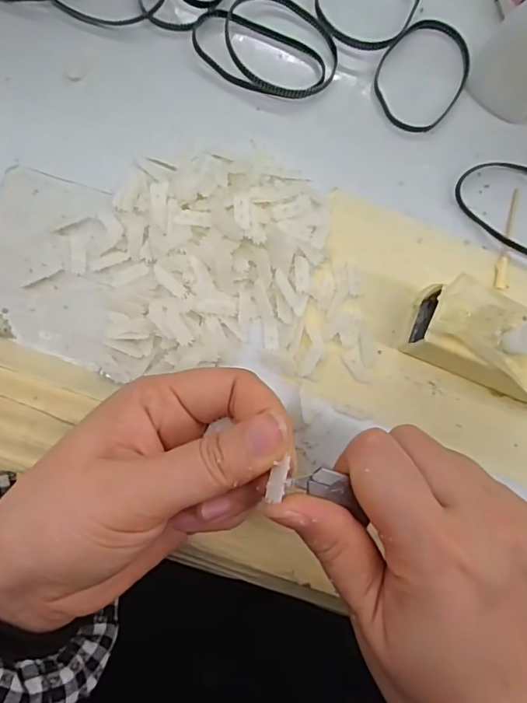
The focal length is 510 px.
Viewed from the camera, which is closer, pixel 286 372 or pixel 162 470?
pixel 162 470

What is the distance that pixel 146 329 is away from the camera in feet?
0.811

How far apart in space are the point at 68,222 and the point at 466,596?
234 millimetres

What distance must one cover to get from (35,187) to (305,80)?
0.505 feet

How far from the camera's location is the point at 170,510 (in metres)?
0.165

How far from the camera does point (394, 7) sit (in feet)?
0.948

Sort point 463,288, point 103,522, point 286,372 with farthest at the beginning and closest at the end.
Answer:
point 286,372 > point 463,288 > point 103,522

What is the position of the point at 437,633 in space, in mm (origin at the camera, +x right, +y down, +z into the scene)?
(53, 86, 156)

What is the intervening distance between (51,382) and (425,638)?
0.187m

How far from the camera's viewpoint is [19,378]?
9.39 inches

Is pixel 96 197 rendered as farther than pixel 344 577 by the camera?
Yes

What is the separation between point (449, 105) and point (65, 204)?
21.5 centimetres

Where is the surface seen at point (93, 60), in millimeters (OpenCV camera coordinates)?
(-89, -153, 269)

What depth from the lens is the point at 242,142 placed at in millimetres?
272

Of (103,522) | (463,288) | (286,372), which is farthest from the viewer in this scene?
(286,372)

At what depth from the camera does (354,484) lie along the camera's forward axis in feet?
0.570

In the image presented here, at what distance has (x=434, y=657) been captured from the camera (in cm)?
15.8

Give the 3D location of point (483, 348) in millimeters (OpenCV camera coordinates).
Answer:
(100, -2, 233)

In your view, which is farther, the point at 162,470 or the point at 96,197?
the point at 96,197

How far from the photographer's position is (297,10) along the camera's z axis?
28.2cm

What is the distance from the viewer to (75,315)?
25.1 centimetres

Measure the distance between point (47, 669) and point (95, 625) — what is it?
0.089ft
